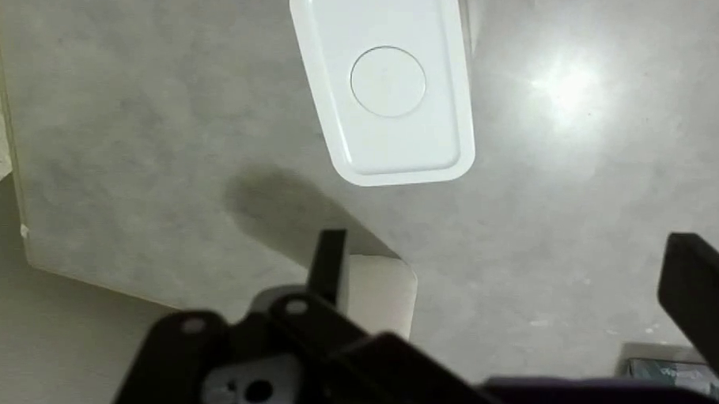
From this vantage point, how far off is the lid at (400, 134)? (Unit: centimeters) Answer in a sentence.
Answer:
Seen from the camera, the lid at (400, 134) lies at a depth of 40.8 cm.
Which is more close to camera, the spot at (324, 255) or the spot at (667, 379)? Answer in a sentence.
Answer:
Between the spot at (667, 379) and the spot at (324, 255), the nearer to the camera turns out to be the spot at (324, 255).
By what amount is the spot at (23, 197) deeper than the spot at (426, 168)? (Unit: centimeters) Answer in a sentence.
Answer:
How much farther the spot at (23, 197) is than the spot at (426, 168) from the camera: 35.3 cm.
